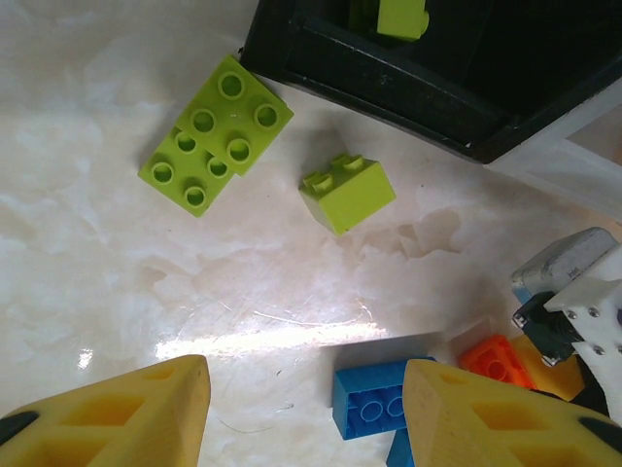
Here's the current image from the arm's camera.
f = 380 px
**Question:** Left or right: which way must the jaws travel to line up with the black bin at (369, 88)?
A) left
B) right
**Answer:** B

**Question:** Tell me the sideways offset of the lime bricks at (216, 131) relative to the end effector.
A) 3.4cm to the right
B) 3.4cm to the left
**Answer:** B

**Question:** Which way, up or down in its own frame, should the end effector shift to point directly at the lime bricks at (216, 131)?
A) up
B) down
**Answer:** A

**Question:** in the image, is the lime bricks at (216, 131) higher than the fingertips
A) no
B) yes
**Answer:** B

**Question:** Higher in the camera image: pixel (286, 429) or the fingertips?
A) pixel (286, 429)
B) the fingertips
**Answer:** B

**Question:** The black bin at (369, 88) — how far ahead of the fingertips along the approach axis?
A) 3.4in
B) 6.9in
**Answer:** A

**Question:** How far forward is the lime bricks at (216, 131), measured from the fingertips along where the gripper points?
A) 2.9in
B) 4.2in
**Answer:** A

